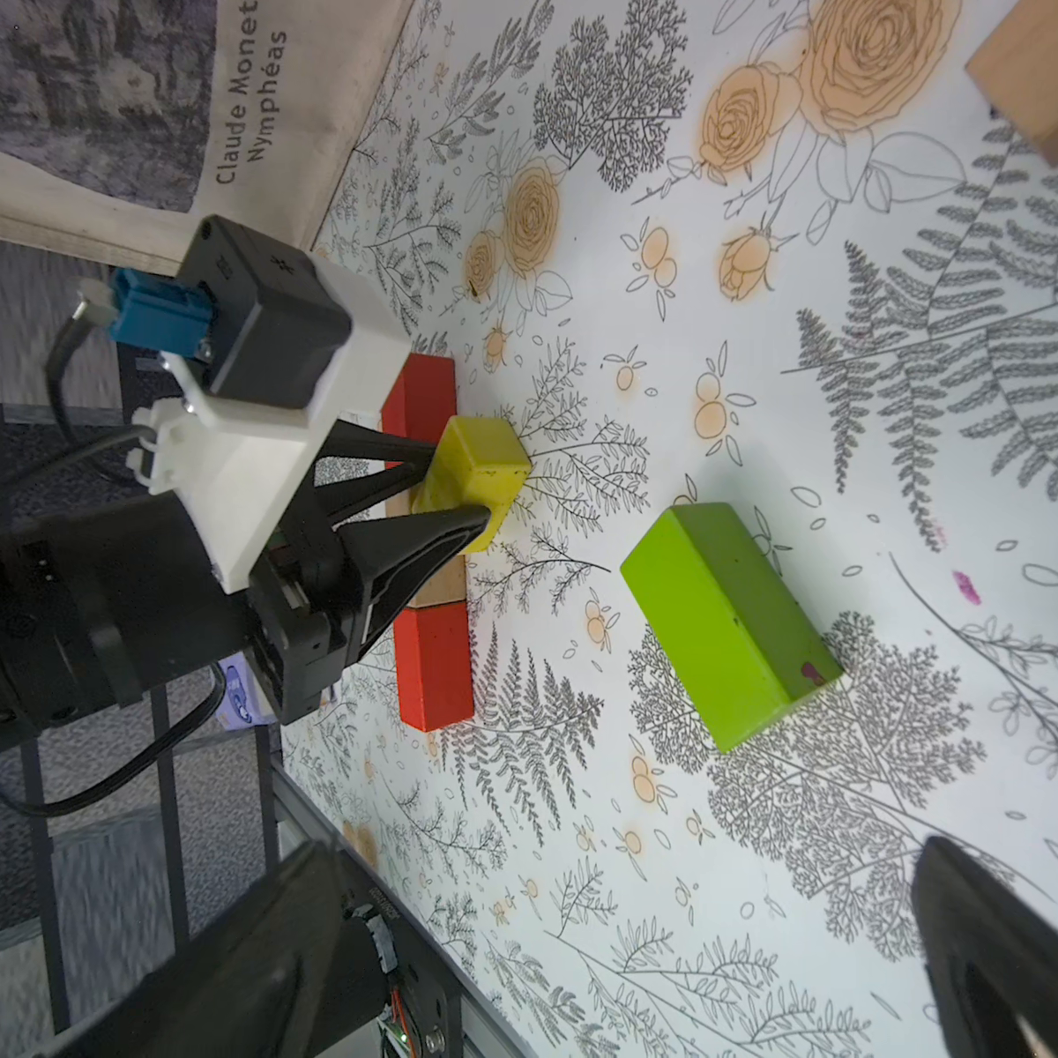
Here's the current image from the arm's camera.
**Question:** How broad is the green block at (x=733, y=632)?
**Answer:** The green block at (x=733, y=632): about 4.0 centimeters.

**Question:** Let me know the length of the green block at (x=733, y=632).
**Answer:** That's around 6.1 centimeters.

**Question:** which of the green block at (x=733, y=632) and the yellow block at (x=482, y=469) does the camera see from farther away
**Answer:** The yellow block is further away.

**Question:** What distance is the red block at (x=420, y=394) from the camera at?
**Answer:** About 29.6 centimeters.

